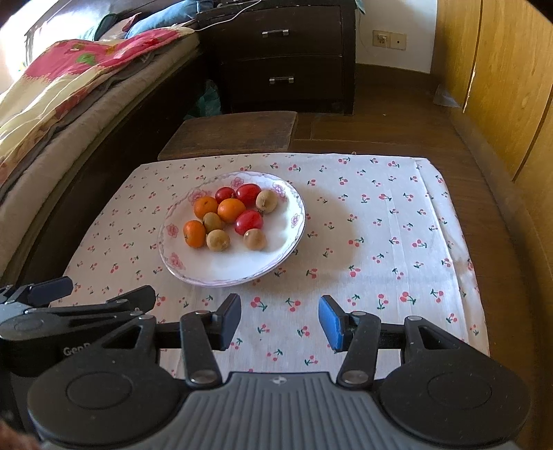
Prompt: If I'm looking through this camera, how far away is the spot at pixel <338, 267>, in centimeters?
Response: 28.4 centimeters.

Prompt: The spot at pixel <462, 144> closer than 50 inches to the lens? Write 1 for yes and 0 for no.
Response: 1

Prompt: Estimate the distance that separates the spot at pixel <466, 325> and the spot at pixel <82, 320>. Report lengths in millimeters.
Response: 324 millimeters.

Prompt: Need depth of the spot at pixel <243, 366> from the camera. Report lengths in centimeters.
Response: 23.1 centimeters.

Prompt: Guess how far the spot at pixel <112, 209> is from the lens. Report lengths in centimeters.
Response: 39.7 centimeters.

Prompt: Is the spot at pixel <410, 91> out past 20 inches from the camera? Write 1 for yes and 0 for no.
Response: 1

